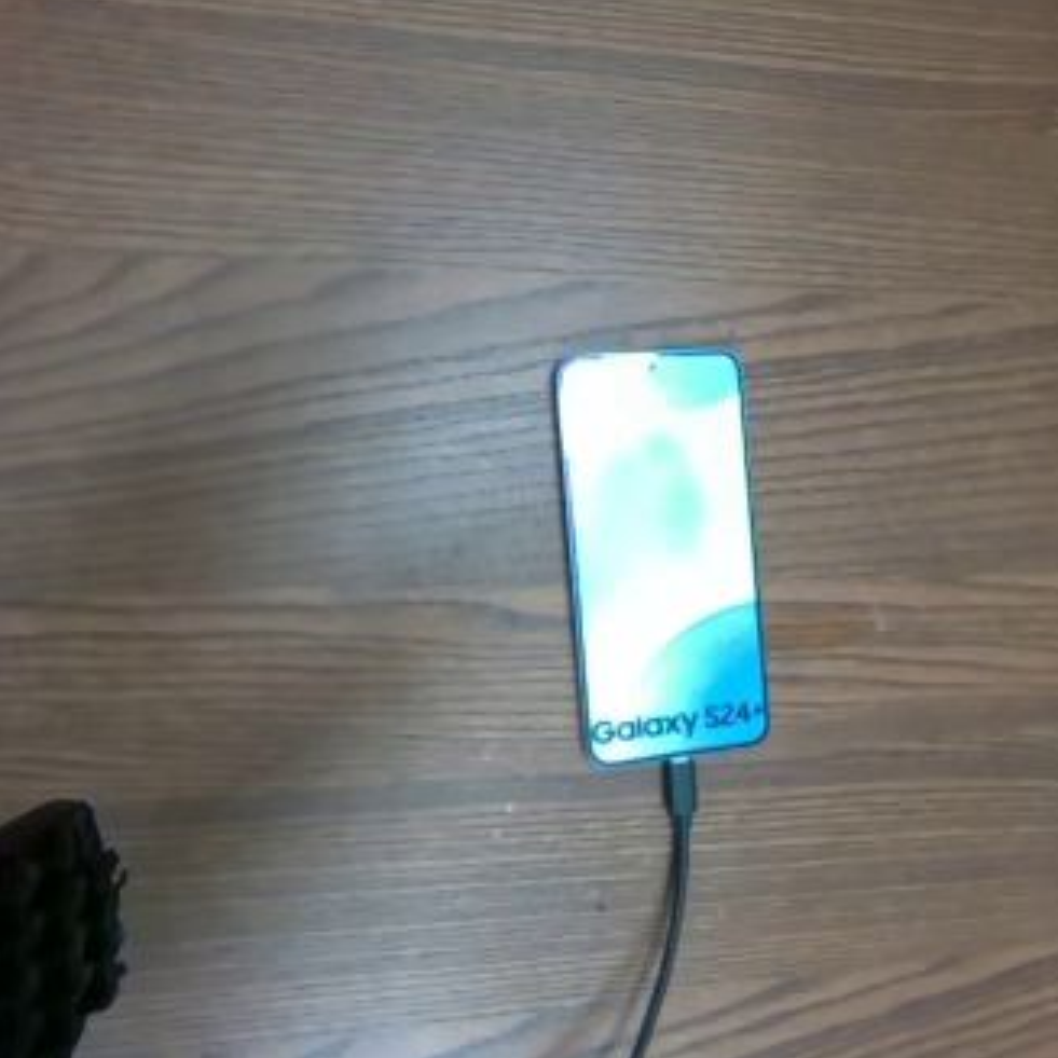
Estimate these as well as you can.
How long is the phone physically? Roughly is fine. 157 millimetres
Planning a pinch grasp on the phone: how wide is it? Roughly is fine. 73 millimetres
